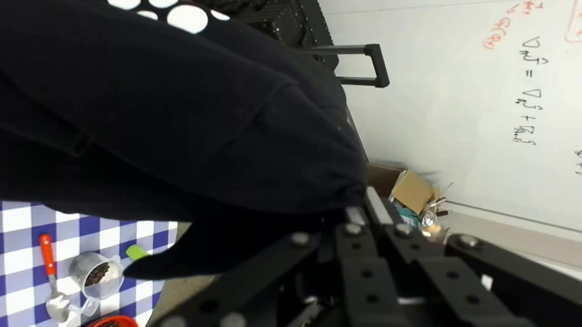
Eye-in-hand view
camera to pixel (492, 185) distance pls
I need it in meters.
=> 1.48
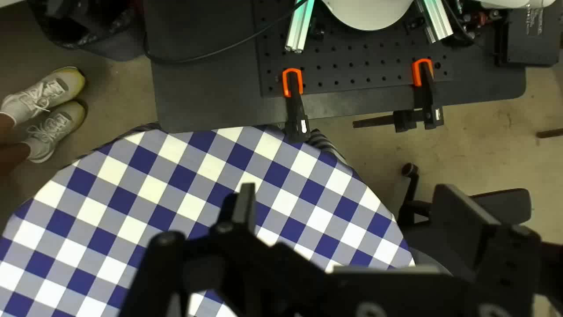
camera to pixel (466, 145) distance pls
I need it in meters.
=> 1.47
